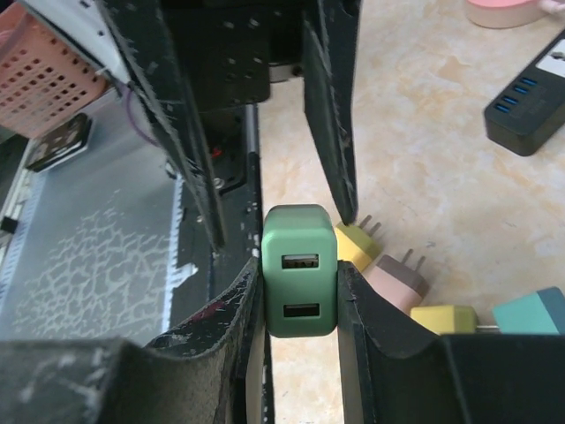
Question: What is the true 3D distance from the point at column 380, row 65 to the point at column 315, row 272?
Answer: 0.391 meters

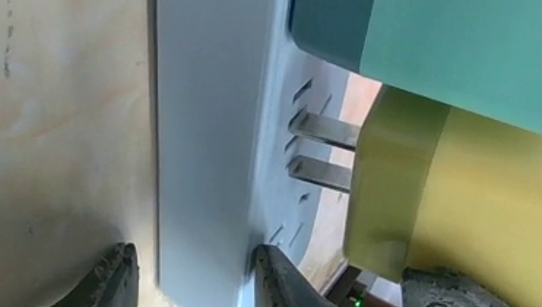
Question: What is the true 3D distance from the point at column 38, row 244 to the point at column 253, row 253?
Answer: 0.050 meters

